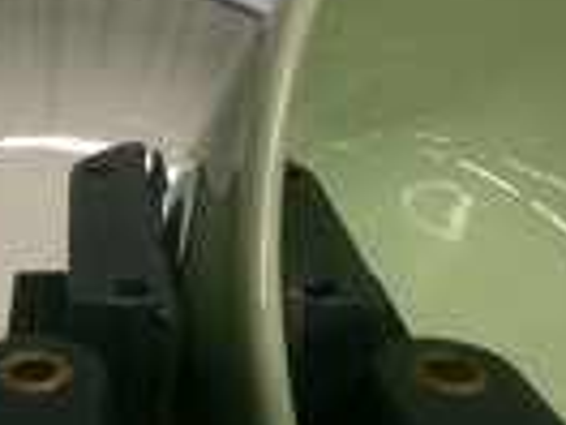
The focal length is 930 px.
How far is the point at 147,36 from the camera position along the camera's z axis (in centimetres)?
18.4

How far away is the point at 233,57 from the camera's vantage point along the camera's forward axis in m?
0.190

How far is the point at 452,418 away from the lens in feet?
0.228

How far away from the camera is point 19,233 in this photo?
0.574 feet

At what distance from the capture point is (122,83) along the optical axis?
18.6 cm

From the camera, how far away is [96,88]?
0.184 m

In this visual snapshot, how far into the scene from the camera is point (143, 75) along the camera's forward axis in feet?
0.614
